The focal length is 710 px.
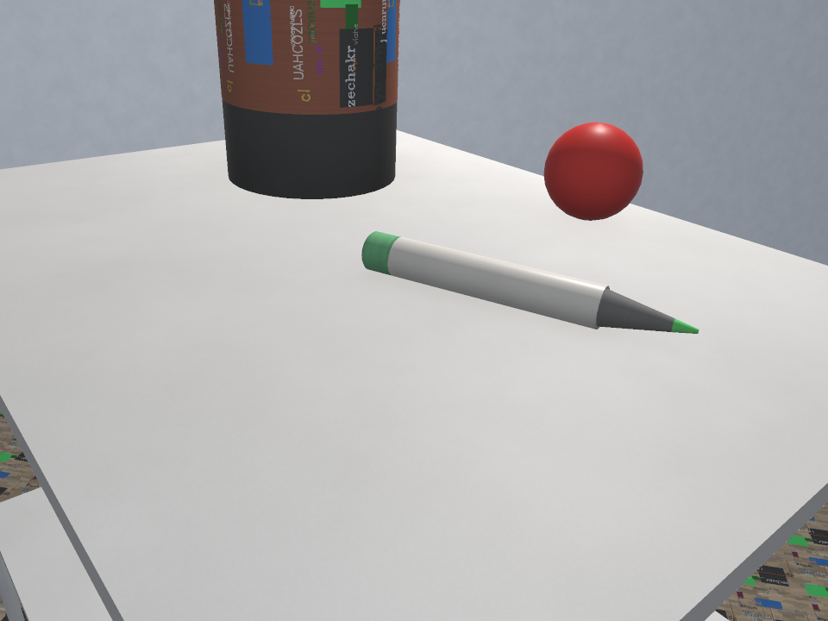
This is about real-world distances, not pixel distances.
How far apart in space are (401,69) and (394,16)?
2.460 meters

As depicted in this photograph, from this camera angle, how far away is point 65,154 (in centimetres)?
241.4

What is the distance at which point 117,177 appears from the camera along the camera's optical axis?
36.3 cm

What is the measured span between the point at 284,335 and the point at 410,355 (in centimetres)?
4.1

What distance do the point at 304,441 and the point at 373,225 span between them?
0.510 ft

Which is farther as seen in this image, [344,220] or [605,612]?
[344,220]

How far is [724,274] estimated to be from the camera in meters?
0.279

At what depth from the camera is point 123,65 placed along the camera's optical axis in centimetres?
235.6

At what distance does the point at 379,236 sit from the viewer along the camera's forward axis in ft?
0.857

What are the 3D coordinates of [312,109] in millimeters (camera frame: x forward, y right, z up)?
(324, -46, 91)

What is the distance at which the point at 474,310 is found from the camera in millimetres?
243

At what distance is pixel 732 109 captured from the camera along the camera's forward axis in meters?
3.268

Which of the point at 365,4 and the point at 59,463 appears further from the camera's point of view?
the point at 365,4

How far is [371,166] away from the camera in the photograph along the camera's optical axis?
0.350 metres

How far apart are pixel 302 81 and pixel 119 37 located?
7.644ft

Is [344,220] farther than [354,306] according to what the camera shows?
Yes

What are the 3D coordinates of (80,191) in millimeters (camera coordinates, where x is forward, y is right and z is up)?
(341, -159, 57)
